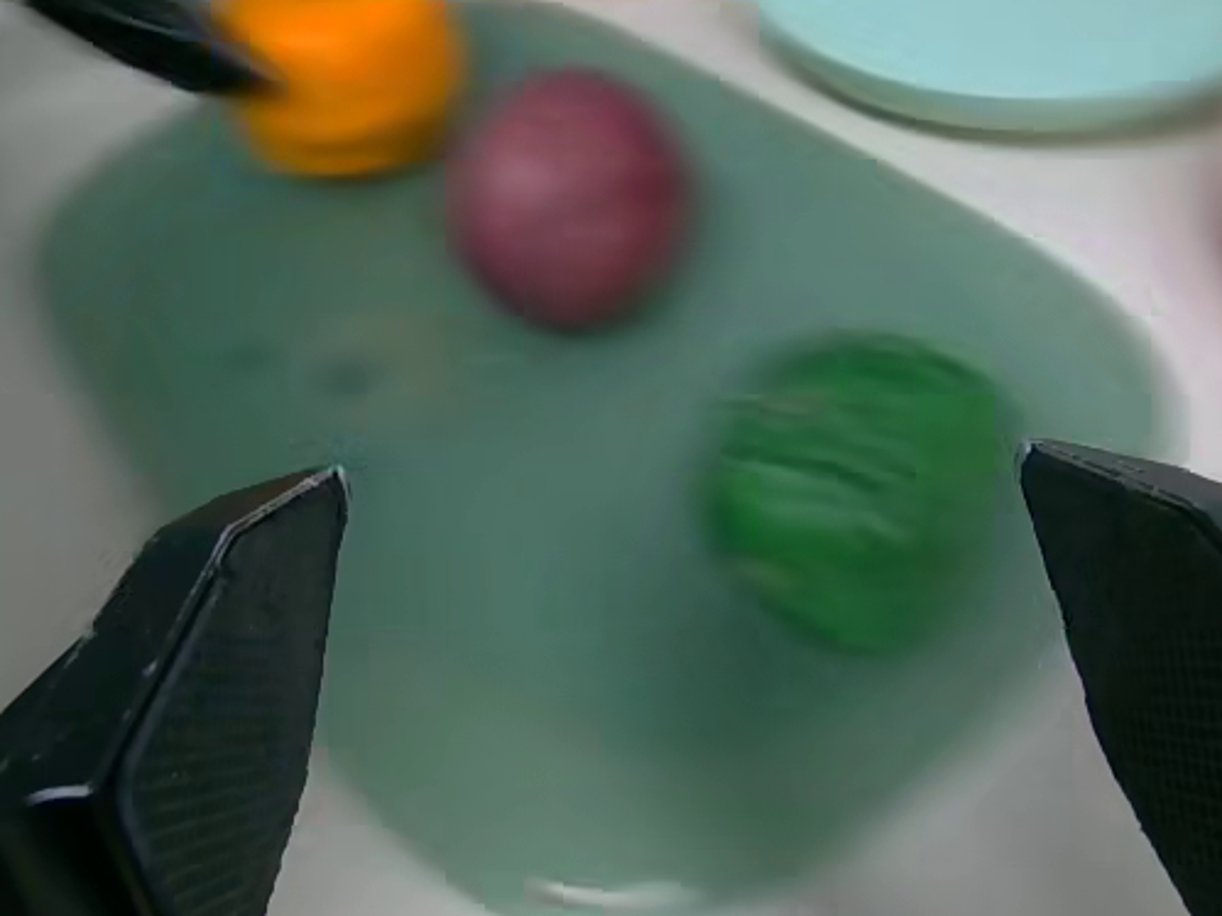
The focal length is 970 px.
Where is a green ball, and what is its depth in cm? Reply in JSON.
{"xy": [853, 491], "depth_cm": 16.5}
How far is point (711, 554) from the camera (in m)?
0.204
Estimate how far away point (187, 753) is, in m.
0.063
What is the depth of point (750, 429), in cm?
17.4
